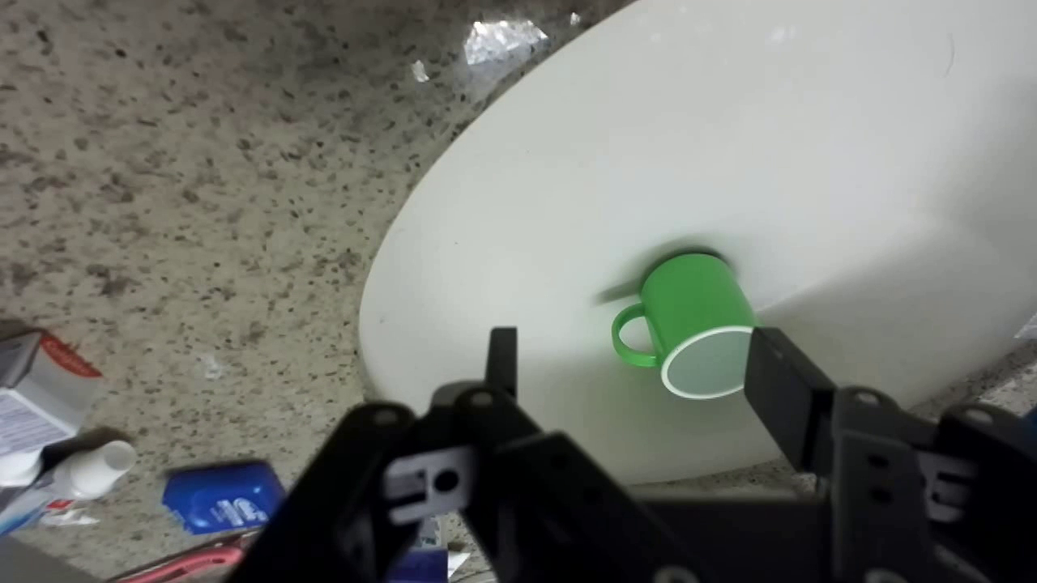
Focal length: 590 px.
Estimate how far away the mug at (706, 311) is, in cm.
42.4
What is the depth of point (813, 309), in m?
0.471
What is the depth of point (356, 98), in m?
0.192
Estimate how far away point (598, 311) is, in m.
0.450
